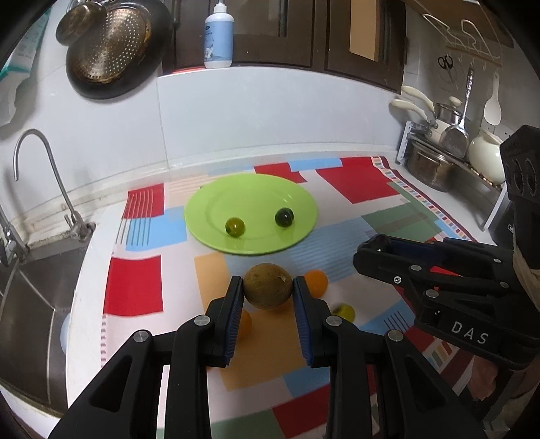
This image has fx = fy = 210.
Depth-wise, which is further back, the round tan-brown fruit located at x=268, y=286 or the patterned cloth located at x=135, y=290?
The patterned cloth.
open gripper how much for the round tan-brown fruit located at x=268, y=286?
28 millimeters.
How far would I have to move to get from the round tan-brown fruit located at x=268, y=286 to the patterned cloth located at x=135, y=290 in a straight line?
209 millimeters.
